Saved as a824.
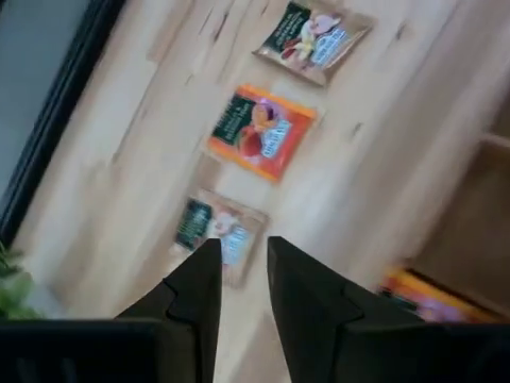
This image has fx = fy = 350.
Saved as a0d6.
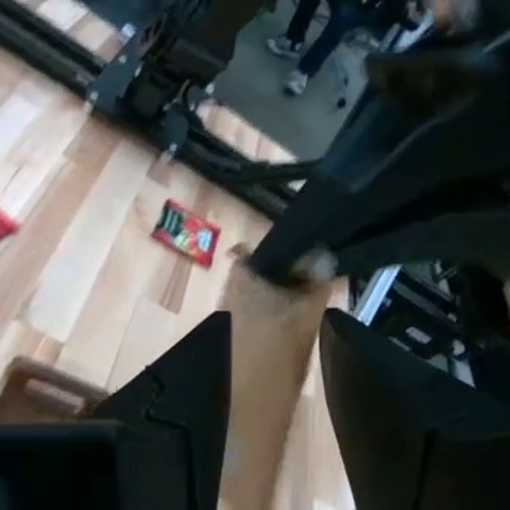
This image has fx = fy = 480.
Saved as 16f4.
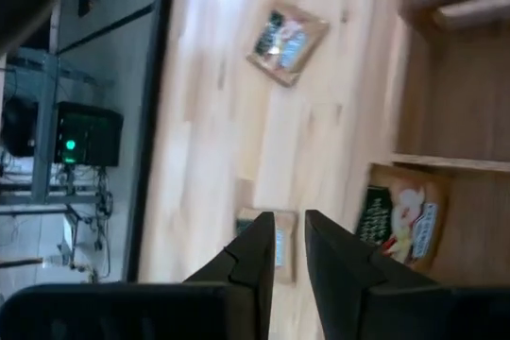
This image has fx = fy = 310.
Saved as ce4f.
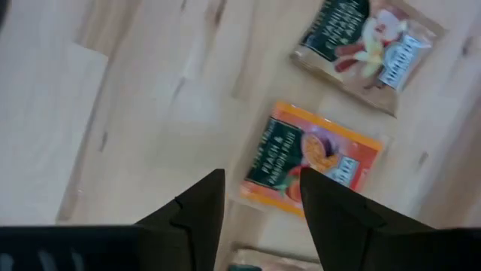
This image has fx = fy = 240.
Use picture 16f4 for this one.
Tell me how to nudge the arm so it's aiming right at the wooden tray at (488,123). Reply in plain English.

I'd say 4.6 inches to the right and 0.9 inches up.

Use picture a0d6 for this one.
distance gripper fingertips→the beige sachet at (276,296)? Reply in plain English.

1.3 inches away.

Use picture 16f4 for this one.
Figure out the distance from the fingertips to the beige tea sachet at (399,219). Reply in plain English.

3.2 inches, roughly.

